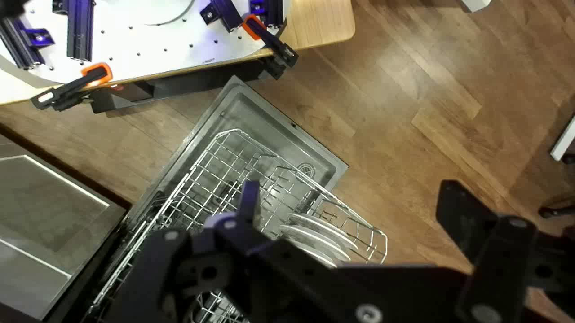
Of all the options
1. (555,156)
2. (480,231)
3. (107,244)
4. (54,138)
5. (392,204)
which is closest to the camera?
(480,231)

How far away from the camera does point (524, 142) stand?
188.2cm

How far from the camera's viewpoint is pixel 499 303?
0.07m

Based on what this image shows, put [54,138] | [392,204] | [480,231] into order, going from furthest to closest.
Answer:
[392,204] > [54,138] > [480,231]

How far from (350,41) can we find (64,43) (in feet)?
4.24

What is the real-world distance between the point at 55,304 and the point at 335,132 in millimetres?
1243

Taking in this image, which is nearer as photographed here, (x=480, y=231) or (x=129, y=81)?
(x=480, y=231)

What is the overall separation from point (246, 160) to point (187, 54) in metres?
0.76

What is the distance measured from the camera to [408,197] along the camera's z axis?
1.71 metres

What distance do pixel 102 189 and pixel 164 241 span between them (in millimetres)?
1404

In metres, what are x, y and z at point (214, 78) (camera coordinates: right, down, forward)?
(-0.304, -0.342, 1.340)

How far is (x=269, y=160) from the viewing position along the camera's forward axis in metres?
1.30

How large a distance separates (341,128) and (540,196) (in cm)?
135.1

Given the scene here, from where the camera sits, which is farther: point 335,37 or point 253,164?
point 253,164

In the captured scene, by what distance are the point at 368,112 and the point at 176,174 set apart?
0.94 metres

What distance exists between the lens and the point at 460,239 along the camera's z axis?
0.14 m

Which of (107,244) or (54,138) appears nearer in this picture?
(107,244)

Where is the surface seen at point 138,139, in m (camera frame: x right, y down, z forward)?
(-0.614, -0.091, 1.337)

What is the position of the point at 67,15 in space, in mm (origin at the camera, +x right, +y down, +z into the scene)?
(-320, -212, 474)

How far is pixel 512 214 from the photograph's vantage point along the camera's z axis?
1.92 m

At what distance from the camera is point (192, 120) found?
1.39m

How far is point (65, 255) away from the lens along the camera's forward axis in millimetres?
720

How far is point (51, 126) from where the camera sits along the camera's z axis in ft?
4.10
